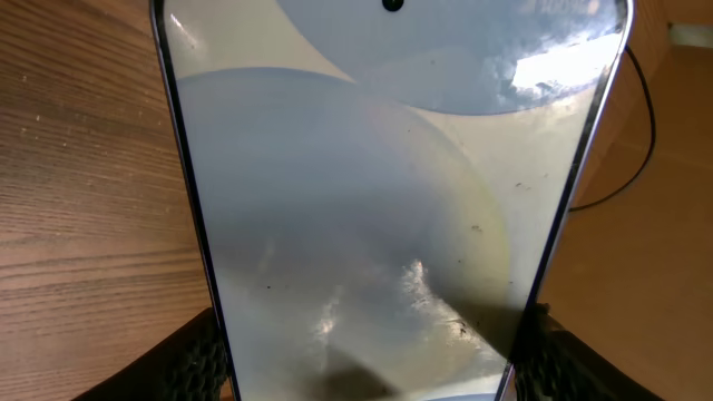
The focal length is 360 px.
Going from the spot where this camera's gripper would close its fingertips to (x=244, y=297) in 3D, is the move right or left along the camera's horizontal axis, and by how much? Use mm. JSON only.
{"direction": "left", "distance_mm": 25}

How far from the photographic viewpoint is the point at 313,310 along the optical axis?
0.283 ft

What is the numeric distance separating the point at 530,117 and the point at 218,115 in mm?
57

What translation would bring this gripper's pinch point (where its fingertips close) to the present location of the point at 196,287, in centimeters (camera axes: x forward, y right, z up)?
(23.4, -14.6, -4.5)

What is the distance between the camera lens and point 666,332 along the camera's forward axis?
2.149 ft

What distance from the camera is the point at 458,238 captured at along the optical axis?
0.078 metres

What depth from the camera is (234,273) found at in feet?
0.265

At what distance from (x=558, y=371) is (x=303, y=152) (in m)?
0.069

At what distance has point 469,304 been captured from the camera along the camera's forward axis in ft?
0.282

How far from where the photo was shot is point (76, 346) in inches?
11.34

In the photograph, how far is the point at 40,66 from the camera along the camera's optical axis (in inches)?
8.12

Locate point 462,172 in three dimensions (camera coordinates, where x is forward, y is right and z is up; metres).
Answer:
(0.071, 0.021, 0.006)

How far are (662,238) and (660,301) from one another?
0.117 metres

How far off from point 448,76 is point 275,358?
78 millimetres

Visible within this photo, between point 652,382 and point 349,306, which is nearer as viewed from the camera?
point 349,306

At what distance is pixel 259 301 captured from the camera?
0.277ft

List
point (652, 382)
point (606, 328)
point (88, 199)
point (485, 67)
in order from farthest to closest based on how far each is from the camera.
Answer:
point (606, 328)
point (652, 382)
point (88, 199)
point (485, 67)

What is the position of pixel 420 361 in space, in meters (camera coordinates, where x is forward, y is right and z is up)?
(0.094, 0.016, -0.042)

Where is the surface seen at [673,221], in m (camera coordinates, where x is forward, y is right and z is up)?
(0.675, 0.595, -0.037)

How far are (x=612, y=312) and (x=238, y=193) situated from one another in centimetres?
86.8

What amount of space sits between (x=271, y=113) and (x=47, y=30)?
22.4 centimetres

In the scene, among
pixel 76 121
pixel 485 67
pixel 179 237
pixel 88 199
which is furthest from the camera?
pixel 179 237

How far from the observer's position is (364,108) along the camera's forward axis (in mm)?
65

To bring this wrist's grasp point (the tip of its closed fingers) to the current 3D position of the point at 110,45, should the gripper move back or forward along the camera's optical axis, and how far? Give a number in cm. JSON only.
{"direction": "forward", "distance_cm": 12.5}

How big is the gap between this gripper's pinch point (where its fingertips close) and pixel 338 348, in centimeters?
0.6

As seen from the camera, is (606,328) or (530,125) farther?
(606,328)
